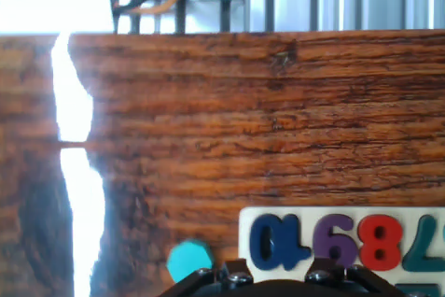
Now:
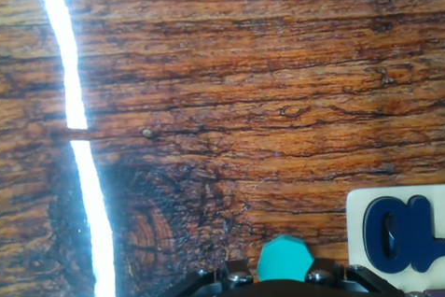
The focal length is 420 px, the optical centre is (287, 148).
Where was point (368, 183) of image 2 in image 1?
[258, 202]
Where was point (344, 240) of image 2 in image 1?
[236, 244]
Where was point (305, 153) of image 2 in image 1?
[213, 178]
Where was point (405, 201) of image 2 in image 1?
[281, 217]
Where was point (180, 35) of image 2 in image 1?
[124, 83]
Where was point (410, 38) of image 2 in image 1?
[296, 96]
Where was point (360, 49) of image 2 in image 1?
[259, 102]
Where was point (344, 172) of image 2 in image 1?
[241, 193]
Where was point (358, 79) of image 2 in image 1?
[256, 124]
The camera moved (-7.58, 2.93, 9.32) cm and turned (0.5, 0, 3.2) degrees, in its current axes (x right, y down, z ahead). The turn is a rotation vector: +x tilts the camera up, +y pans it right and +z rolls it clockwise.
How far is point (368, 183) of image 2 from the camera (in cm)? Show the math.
Same point in image 1: (258, 202)
Lens distortion: small
Without the rotation = (258, 202) rotated by (-0.5, 0, -3.2) degrees = (261, 207)
Parallax in x = 261 - 368 = -107 px
Pixels from centre = 261 - 287 = -26 px
Depth = (focal length × move right - pixels from centre × move ahead) / parallax = (420 × (-7.58) - (-26) × 9.32) / (-107) = (-3183.6 - (-242.32)) / (-107) = -2941.28 / (-107) = 27.5 cm
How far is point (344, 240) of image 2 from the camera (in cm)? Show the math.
Same point in image 1: (236, 244)
Lens distortion: small
Without the rotation = (236, 244) rotated by (-0.5, 0, -3.2) degrees = (241, 251)
Parallax in x = 241 - 344 = -103 px
Pixels from centre = 241 - 287 = -46 px
Depth = (focal length × move right - pixels from centre × move ahead) / parallax = (420 × (-7.58) - (-46) × 9.32) / (-103) = (-3183.6 - (-428.72)) / (-103) = -2754.88 / (-103) = 26.7 cm
